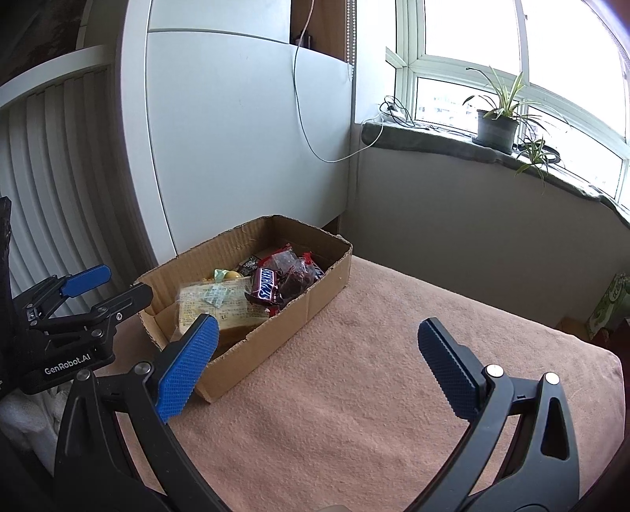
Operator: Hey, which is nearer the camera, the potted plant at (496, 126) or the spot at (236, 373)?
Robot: the spot at (236, 373)
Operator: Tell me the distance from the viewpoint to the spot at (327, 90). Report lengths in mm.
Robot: 545 millimetres
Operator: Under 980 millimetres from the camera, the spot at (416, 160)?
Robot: yep
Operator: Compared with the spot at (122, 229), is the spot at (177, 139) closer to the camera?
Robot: yep
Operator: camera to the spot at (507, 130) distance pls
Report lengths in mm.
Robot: 485 millimetres
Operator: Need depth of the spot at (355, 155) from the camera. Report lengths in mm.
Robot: 753 millimetres
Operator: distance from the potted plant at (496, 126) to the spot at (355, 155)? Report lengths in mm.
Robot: 479 millimetres
